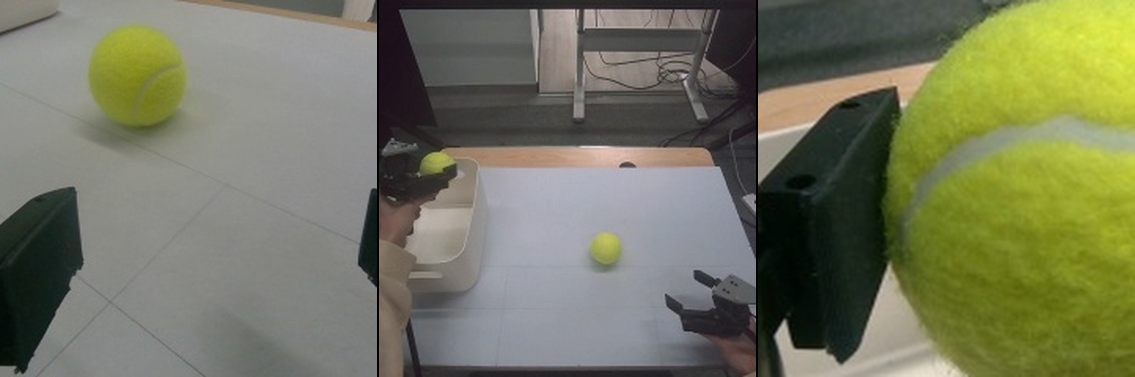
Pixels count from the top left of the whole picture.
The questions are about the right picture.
> camera to the spot at (888,365) distance pls
(in inches) Tell me briefly.
I'd say 11.0 in.
> How far away from the viewer does the ball seen at (1095,203) sit (inches)? Tell me briefly.
I'd estimate 2.7 in.
> Taking 5 in as the threshold, is the spot at (794,370) beyond it from the camera?
Yes.
> How far away does the spot at (997,1) sit from the point where this was shot (inches)? Tell me briefly.
That's 60.0 in.
> How far is the spot at (759,54) from where the picture was taken (inches)? Tell me briefly.
The depth is 58.8 in.
> In the actual world, the spot at (858,216) is how far from the spot at (1019,322) (inches)? Tell me briefly.
About 1.2 in.
